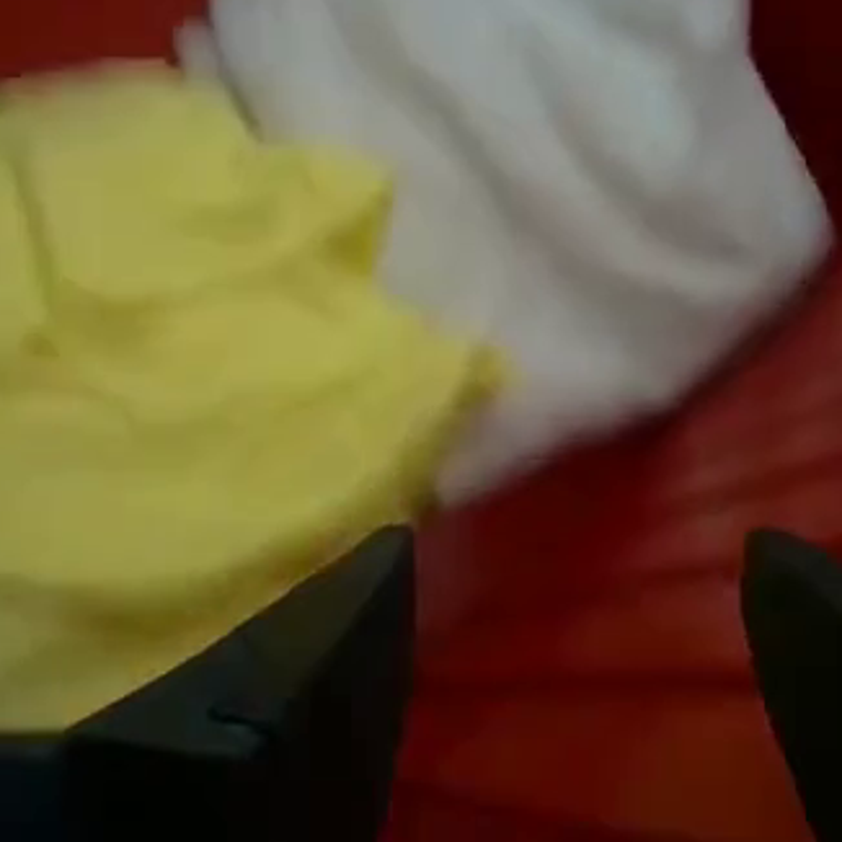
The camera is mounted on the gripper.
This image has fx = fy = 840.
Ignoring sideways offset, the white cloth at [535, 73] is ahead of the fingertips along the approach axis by 22.6 cm.
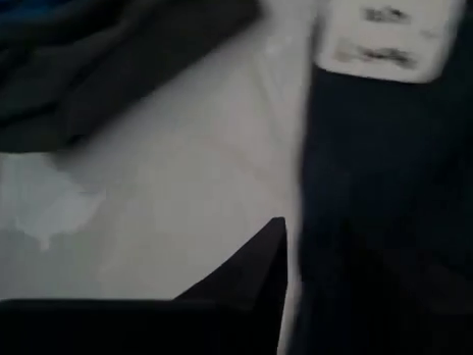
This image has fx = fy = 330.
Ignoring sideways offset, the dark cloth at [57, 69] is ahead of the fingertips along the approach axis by 12.9 cm.
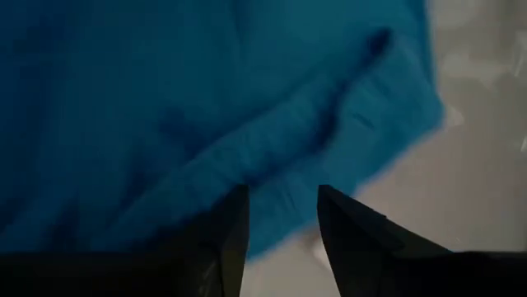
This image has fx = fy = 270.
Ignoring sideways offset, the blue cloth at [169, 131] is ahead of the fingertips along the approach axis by 3.4 cm.
